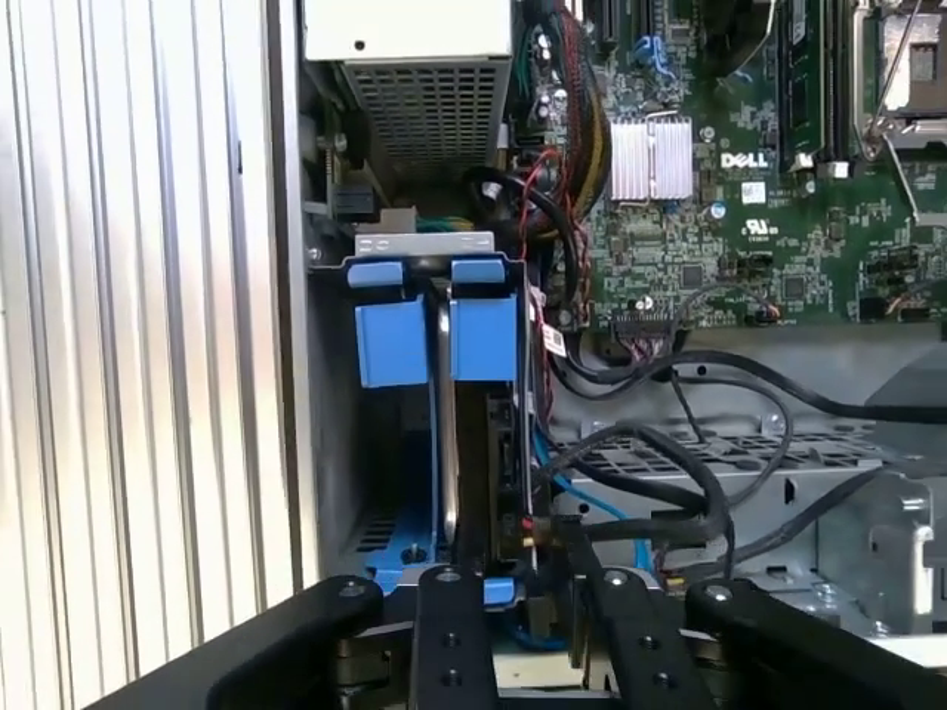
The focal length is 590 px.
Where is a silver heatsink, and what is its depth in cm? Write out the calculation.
Position in the image: (653, 148)
Endpoints: (652, 119), (652, 198)
Apparent span = 198 − 119 = 79 px
Physical span ≈ 4.3 cm
Depth = focal length × physical span / apparent span = 590 × 4.3 / 79 = 32.1 cm
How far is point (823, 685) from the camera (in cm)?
8.3
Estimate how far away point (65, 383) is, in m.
0.34
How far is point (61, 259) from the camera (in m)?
0.33
